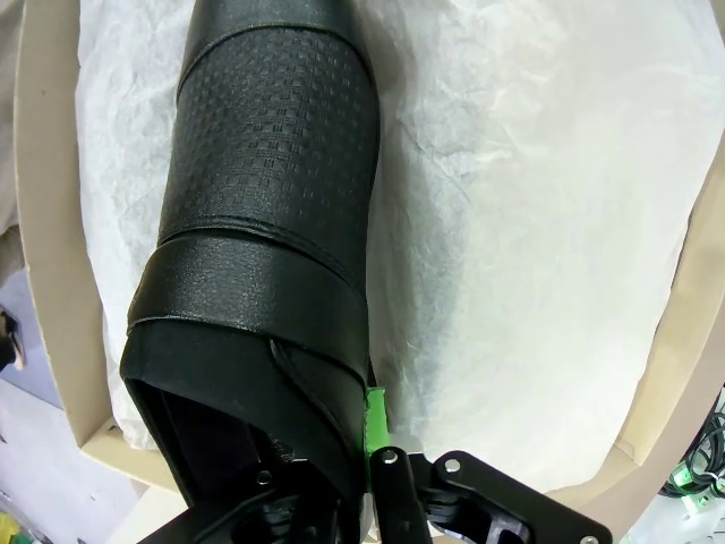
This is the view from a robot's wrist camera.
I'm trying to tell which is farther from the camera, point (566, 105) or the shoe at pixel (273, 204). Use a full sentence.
Measured from the camera, the farther of point (566, 105) and the shoe at pixel (273, 204) is point (566, 105).
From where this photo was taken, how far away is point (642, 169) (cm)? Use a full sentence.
The distance from the camera to point (642, 169) is 16.7 centimeters.
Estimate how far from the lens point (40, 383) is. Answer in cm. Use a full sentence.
Measured from the camera, point (40, 383) is 187.6 centimeters away.
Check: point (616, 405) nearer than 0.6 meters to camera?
yes
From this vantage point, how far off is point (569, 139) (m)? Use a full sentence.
Seen from the camera, point (569, 139) lies at a depth of 0.133 meters.
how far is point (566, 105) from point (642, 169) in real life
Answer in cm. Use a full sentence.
Point (566, 105) lies at a distance from point (642, 169) of about 7.8 centimeters.
